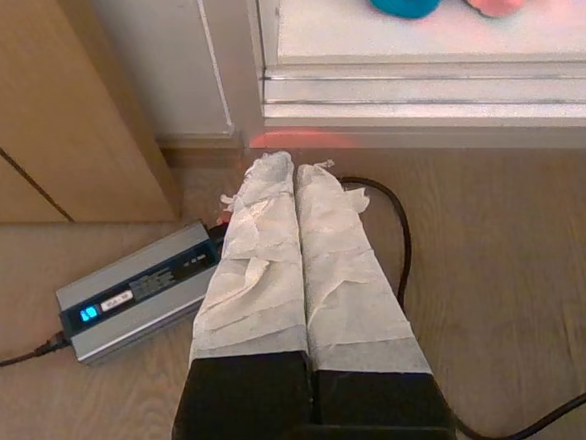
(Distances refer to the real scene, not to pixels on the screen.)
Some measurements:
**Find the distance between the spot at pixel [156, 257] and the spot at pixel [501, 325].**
The real-world distance between the spot at pixel [156, 257] and the spot at pixel [501, 325] is approximately 464 mm.

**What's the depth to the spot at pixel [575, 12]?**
The distance between the lens and the spot at pixel [575, 12] is 827 mm.

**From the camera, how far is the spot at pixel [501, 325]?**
The range from the camera to the spot at pixel [501, 325] is 737 mm.

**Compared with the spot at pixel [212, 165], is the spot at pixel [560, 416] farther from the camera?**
No

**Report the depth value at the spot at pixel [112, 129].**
The depth at the spot at pixel [112, 129] is 537 mm.

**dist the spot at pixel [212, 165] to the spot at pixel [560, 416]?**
The spot at pixel [212, 165] and the spot at pixel [560, 416] sit about 562 mm from each other.

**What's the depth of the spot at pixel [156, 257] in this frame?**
In this image, the depth of the spot at pixel [156, 257] is roughly 718 mm.

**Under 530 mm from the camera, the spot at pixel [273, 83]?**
No

